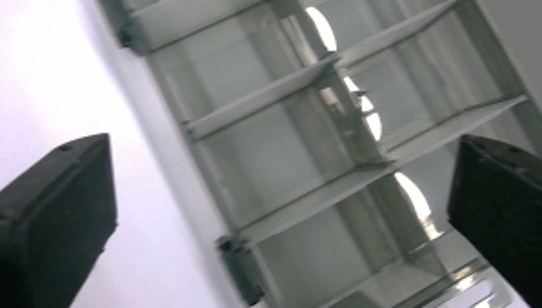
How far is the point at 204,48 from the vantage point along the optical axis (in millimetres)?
188

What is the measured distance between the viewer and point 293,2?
16.3cm

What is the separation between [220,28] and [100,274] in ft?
0.417

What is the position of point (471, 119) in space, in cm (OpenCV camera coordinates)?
(8.2, -1.4, 16.6)

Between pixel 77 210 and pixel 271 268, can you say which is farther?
pixel 271 268

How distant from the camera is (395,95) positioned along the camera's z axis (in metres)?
0.198

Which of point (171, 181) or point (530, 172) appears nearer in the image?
point (530, 172)

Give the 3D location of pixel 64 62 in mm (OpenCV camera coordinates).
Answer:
(-99, -43, 181)

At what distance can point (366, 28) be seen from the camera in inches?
7.81

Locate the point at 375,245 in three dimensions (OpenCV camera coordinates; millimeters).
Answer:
(49, 42, 192)

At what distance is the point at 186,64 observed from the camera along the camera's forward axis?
0.612ft

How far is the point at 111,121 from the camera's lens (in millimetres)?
182

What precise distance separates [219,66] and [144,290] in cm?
10.9

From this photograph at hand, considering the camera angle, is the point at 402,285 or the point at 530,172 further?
the point at 402,285

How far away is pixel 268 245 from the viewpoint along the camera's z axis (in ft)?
0.609

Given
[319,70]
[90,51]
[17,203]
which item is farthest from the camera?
[90,51]

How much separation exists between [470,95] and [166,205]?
158 millimetres

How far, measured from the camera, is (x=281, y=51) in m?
0.192

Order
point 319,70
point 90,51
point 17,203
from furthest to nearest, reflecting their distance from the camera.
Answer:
point 90,51
point 319,70
point 17,203

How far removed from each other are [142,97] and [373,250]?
13.1 centimetres

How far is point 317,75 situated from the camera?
16.9 cm

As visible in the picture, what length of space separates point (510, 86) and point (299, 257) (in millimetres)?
116

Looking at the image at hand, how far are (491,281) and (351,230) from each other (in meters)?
0.058
